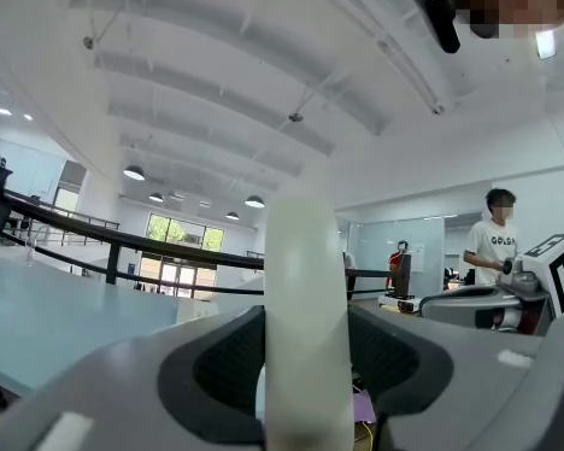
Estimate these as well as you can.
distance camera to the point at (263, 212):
7.46 metres.
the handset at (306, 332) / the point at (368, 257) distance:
5.58 metres.
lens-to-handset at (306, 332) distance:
0.10 metres.
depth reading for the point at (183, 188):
6.75 metres.
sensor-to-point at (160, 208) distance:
6.60 metres.
